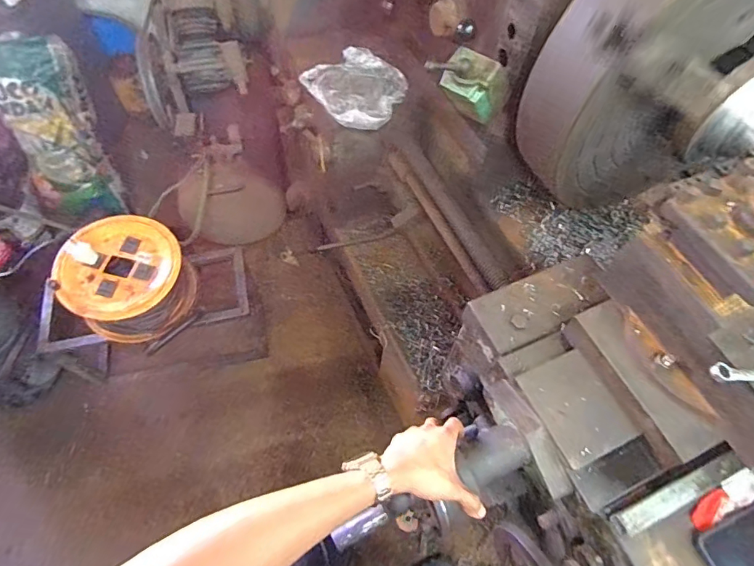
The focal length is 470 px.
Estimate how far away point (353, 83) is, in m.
1.026
